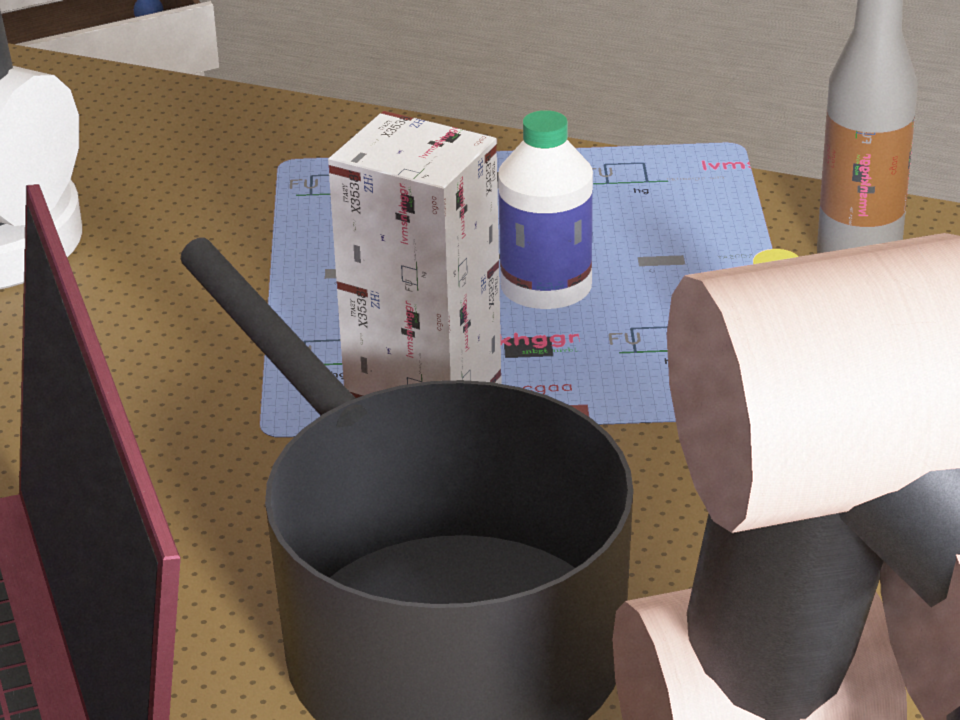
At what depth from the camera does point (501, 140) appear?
1.797m

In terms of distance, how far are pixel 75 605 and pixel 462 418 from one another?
0.249 m

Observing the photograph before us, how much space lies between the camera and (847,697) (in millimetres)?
1034

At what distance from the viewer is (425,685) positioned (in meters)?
1.205

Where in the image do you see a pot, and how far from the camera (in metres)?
(438, 536), 1.393 metres

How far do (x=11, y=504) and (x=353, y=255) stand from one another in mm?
260

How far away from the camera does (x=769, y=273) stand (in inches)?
34.40

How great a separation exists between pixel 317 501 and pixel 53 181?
43.5 centimetres

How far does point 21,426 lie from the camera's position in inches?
54.91

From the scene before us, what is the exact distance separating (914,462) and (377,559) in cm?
56.3

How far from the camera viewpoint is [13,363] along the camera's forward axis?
1561 mm

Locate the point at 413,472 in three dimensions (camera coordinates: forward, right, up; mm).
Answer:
(1364, -39, -67)

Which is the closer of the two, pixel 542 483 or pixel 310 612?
pixel 310 612

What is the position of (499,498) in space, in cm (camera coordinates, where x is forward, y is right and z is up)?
(137.3, 1.2, -8.3)

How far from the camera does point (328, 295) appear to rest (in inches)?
63.77

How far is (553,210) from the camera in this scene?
5.099ft

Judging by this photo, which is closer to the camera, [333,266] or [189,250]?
[189,250]

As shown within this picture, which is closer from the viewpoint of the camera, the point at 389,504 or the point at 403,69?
the point at 389,504
